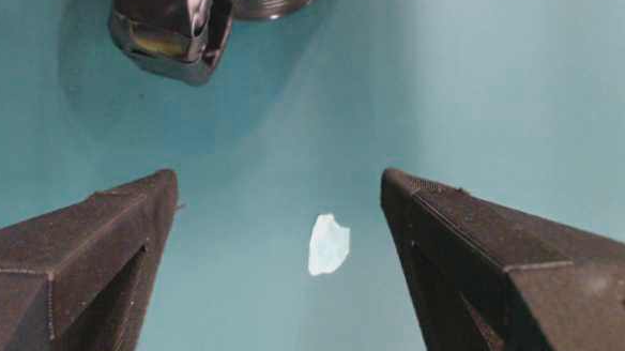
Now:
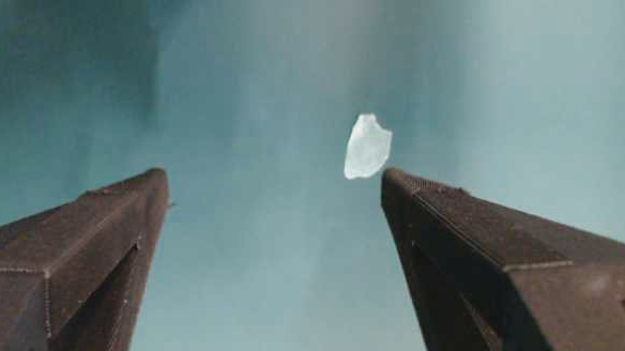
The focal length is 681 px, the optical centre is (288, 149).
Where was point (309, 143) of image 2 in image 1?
[275, 245]
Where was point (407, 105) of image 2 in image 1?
[362, 201]
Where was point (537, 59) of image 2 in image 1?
[479, 147]
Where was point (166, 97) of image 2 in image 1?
hidden
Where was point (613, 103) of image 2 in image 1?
[555, 181]
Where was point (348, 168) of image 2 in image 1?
[313, 264]
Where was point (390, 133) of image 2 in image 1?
[348, 228]
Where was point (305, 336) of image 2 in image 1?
out of view
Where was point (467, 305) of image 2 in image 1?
on the gripper
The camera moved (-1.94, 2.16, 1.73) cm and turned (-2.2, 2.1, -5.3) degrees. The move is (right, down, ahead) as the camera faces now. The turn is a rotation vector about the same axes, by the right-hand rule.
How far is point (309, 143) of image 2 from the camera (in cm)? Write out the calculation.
Same point in image 1: (275, 245)
Lens distortion: small
Without the rotation = (275, 245) rotated by (2.2, -2.1, 5.3) degrees = (243, 216)
Disparity in y = 216 - 143 = 73 px
Pixels from centre = 216 - 149 = 67 px
Depth = (focal length · move down - pixels from centre · move ahead) / disparity = (681 · 2.16 - 67 · 1.73) / 73 = (1470.96 - 115.91) / 73 = 1355.05 / 73 = 18.6 cm
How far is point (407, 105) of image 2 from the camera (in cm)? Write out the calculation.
Same point in image 1: (362, 201)
Lens distortion: small
Without the rotation = (362, 201) rotated by (2.2, -2.1, 5.3) degrees = (333, 180)
Disparity in y = 180 - 105 = 75 px
Pixels from centre = 180 - 149 = 31 px
Depth = (focal length · move down - pixels from centre · move ahead) / disparity = (681 · 2.16 - 31 · 1.73) / 75 = (1470.96 - 53.63) / 75 = 1417.33 / 75 = 18.9 cm
